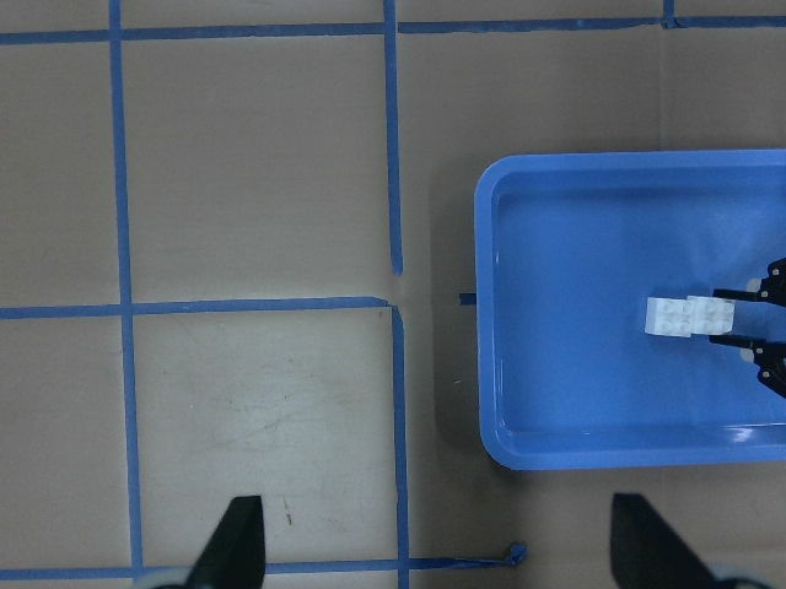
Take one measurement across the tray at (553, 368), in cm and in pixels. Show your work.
Real span ≈ 26.3 cm
Edges: (629, 153), (636, 466)
Span in pixels = √((636 − 629)² + (466 − 153)²) = 313 px
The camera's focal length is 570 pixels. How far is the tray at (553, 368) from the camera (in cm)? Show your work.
Distance = focal length × real span ÷ span in pixels = 570 × 26.3 ÷ 313 = 47.9 cm
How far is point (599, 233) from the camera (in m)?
0.506
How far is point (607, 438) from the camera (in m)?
0.502
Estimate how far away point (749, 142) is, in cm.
50.6
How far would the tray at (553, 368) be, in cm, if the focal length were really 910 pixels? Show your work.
Distance = focal length × real span ÷ span in pixels = 910 × 26.3 ÷ 313 = 76.5 cm
